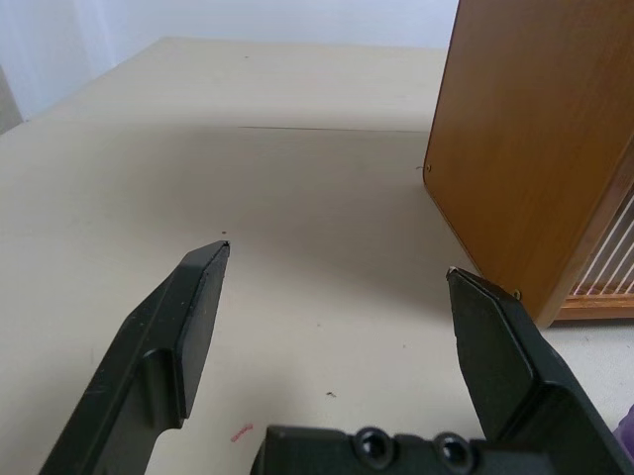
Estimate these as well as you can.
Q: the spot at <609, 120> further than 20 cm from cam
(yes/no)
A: no
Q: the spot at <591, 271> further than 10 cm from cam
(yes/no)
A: yes
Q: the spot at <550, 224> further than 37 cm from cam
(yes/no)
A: no
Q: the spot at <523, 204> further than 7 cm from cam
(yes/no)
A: yes
